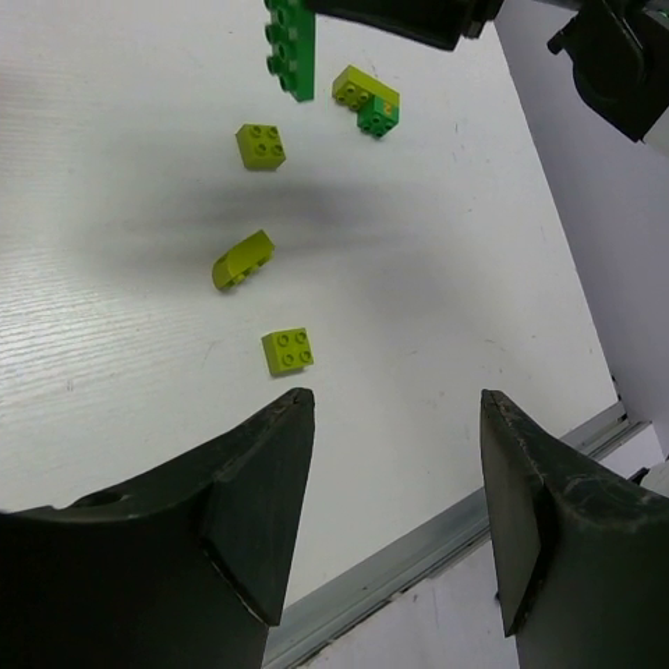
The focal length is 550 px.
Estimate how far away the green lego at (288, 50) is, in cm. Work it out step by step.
True size ≈ 2.0 cm
Endpoints: (272, 50), (314, 50)
Size in the image = 314 − 272 = 42 px
Distance from the camera = focal length × true size / size in the image = 550 × 2.0 / 42 = 26.2 cm
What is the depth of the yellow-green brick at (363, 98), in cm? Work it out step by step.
True size ≈ 3.6 cm
Endpoints: (356, 111), (374, 79)
Size in the image = √((374 − 356)² + (111 − 79)²) = 37 px
Distance from the camera = focal length × true size / size in the image = 550 × 3.6 / 37 = 53.5 cm
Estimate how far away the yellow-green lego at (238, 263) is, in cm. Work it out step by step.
True size ≈ 5.5 cm
Endpoints: (214, 282), (270, 239)
Size in the image = √((270 − 214)² + (282 − 239)²) = 71 px
Distance from the camera = focal length × true size / size in the image = 550 × 5.5 / 71 = 42.6 cm
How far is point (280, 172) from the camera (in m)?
0.496
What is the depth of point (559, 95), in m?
0.812
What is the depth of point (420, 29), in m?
0.268
